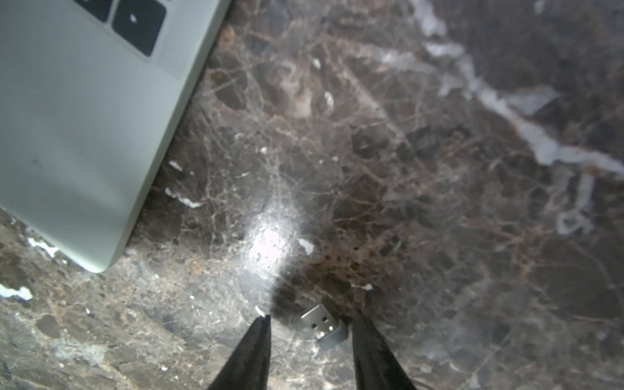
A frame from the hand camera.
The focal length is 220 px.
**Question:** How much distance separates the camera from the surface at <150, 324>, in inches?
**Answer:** 4.6 in

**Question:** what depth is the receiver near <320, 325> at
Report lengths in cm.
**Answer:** 10.1 cm

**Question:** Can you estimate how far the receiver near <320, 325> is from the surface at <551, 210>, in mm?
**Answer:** 97 mm

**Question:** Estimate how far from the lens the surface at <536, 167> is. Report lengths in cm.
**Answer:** 7.4 cm

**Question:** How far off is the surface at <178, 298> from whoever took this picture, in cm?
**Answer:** 11.0 cm

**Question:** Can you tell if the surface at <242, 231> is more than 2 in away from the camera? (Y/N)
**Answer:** Y

